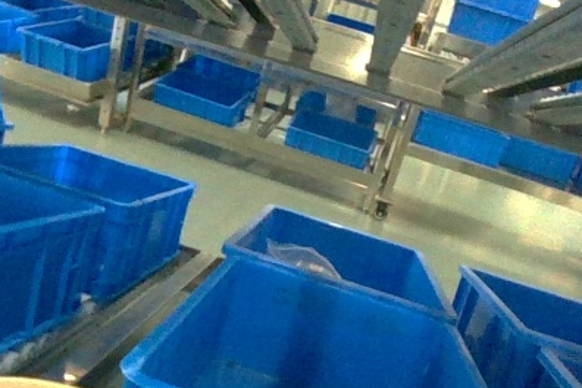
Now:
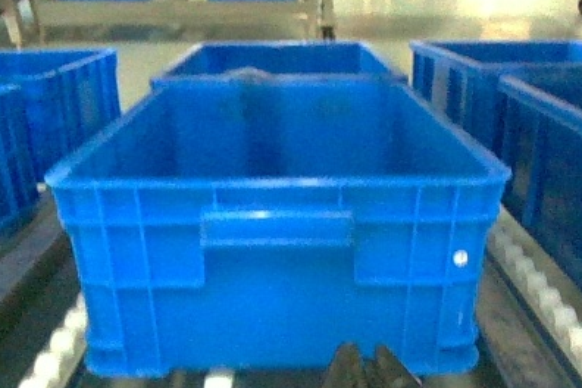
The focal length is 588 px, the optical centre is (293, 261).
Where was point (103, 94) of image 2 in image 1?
[171, 222]
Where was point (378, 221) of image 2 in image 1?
out of view
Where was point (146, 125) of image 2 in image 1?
[211, 299]
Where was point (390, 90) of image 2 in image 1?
[439, 328]
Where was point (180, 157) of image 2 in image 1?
[226, 322]
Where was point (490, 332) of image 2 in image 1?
out of view
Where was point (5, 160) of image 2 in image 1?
[69, 272]
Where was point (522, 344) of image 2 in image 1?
out of view
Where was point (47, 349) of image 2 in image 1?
out of view
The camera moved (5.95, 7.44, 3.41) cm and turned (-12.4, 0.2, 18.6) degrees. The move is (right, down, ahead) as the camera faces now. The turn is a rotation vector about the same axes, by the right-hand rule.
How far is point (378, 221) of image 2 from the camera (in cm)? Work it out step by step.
Match in image 1: out of view, so can't triangulate
Depth ≈ 38.7 cm
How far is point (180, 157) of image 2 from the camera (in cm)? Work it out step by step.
Match in image 1: (226, 322)
Lens distortion: small
With the camera's turn undone = (226, 322) rotated by (12.4, -0.2, -18.6) degrees = (227, 215)
Parallax in y = 215 − 157 = 58 px
Pixels from centre = 215 − 261 = -46 px
Depth = (focal length × move down − pixels from centre × move ahead) ÷ parallax = (588 × 7.44 − (-46) × 3.41) ÷ 58 = (4374.72 − (-156.86)) ÷ 58 = 4531.58 ÷ 58 = 78.1 cm
